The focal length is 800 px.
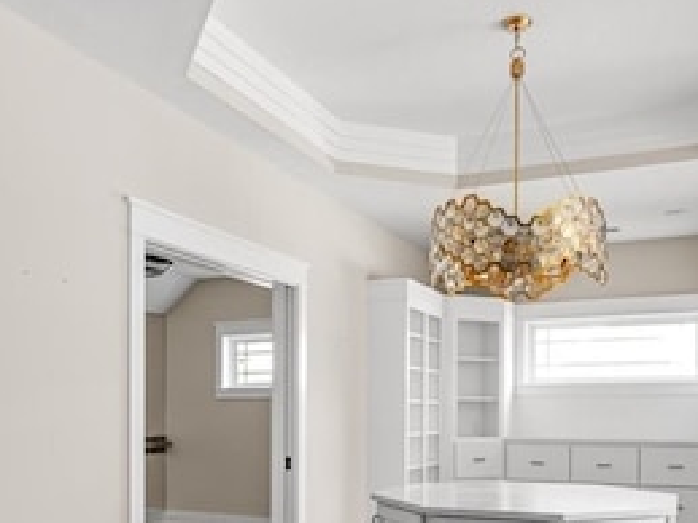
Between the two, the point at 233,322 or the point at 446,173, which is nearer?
the point at 446,173

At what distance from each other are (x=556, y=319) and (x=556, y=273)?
3.69m

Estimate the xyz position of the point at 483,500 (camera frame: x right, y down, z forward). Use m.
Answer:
(0.56, 0.99, 3.22)

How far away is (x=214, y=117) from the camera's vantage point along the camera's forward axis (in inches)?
163

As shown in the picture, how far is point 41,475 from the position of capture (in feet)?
9.87

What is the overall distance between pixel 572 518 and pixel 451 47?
2.32 metres

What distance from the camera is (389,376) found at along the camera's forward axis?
18.9 ft

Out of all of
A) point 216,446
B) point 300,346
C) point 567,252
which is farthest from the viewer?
point 216,446

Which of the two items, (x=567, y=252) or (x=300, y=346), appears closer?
(x=567, y=252)

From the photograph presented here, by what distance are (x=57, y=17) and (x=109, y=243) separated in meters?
0.89

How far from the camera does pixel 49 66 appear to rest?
129 inches

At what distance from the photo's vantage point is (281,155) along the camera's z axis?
15.4ft

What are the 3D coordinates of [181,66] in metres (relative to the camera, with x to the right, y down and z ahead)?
(-0.72, -0.81, 3.60)

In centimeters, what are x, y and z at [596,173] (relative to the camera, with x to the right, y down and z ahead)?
(154, -51, 515)

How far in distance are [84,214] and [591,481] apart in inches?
180

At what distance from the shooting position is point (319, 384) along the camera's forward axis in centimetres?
516

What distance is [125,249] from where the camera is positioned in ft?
11.7

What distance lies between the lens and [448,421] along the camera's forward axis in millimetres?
6412

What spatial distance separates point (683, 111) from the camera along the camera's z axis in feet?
15.9

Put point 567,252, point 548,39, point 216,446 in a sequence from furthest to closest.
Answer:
point 216,446 → point 548,39 → point 567,252

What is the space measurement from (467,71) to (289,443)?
2344 mm

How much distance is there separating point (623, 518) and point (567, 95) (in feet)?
8.27

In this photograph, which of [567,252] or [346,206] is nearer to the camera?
[567,252]
